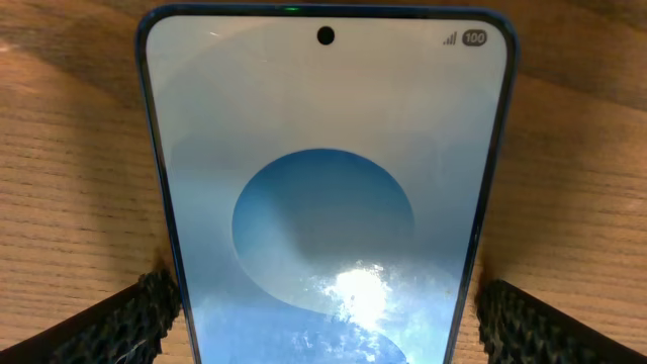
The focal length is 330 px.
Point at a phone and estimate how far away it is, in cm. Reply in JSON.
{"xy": [327, 106], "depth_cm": 6.7}
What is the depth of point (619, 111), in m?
0.077
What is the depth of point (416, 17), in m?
0.061
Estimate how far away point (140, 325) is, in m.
0.084
